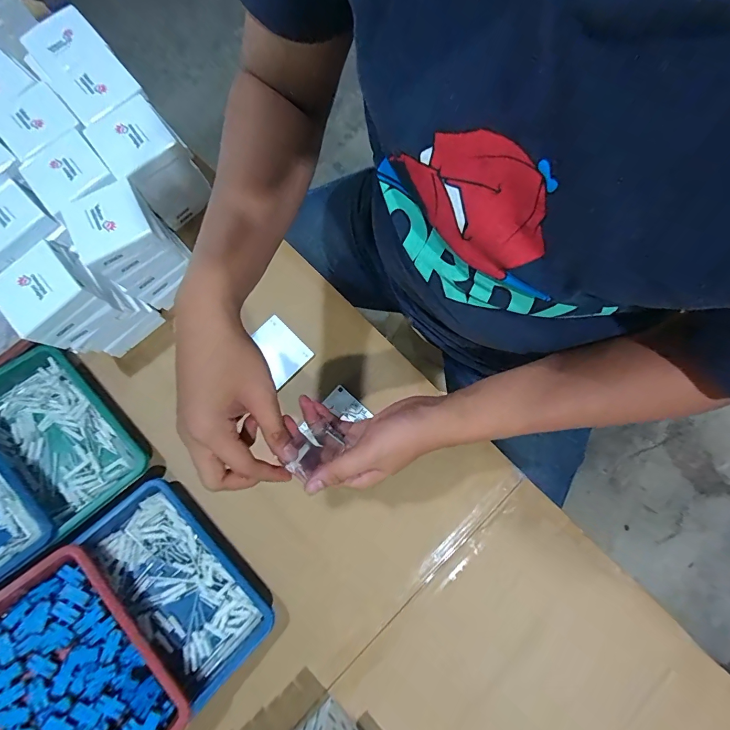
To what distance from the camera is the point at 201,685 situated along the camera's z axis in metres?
0.453

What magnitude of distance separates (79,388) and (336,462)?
43.9 cm

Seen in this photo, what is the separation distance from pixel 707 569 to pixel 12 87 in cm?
184.9

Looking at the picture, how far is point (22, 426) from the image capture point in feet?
1.724

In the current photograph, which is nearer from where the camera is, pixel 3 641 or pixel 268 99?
pixel 268 99

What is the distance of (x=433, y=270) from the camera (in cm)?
35.4

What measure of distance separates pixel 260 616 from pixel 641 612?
0.470m

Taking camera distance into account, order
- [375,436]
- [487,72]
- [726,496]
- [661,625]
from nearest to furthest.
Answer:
[487,72], [375,436], [661,625], [726,496]

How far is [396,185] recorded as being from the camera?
0.338 metres

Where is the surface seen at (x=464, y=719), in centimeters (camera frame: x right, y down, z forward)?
(12.1, 43.1, 47.7)

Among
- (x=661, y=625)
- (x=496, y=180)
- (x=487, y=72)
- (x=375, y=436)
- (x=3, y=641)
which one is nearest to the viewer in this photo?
(x=487, y=72)

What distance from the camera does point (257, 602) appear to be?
486 mm

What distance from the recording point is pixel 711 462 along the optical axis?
1.183m

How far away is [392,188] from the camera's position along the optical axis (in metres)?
0.341

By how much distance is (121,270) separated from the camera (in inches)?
18.76

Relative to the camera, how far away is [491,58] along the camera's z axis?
8.09 inches

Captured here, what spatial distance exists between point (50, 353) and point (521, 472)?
0.670 m

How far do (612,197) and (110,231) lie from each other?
0.493 metres

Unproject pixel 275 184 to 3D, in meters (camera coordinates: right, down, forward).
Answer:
(-0.083, -0.167, 0.363)

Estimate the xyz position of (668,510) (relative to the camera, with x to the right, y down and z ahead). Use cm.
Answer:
(92.6, 44.3, 119.4)

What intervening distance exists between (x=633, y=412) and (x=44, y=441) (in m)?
0.692

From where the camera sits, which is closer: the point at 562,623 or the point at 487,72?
the point at 487,72

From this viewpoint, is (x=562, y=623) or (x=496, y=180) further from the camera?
(x=562, y=623)
